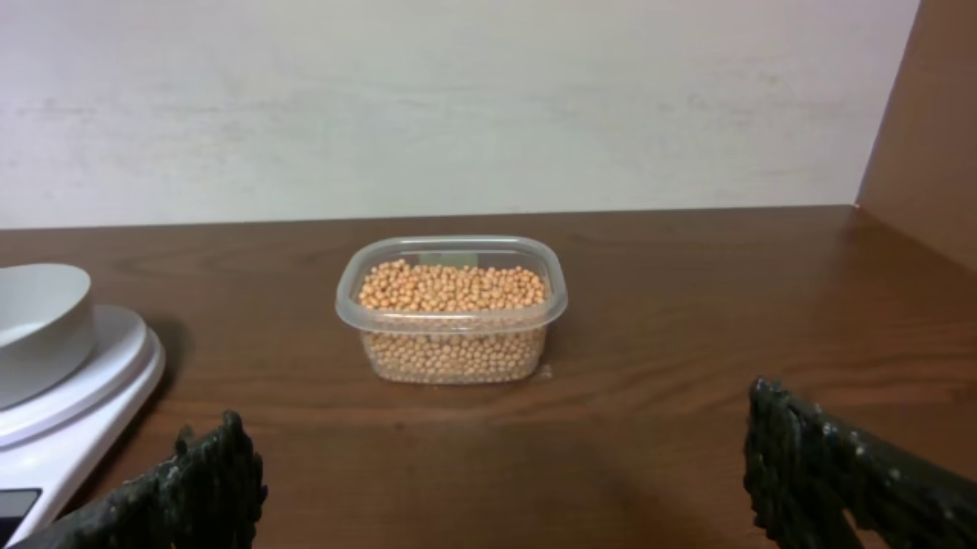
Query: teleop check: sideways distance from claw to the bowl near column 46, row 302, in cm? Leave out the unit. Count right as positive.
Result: -32.3
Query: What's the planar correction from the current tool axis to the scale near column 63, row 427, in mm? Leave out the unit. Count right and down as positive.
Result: (-257, 139)
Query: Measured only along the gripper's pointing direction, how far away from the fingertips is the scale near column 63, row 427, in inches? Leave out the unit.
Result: 6.2
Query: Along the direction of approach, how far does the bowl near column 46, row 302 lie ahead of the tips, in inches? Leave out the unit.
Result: 9.6
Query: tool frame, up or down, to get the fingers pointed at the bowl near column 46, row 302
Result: down
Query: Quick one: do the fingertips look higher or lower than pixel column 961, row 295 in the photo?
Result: lower
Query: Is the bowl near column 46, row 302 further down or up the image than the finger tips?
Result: up
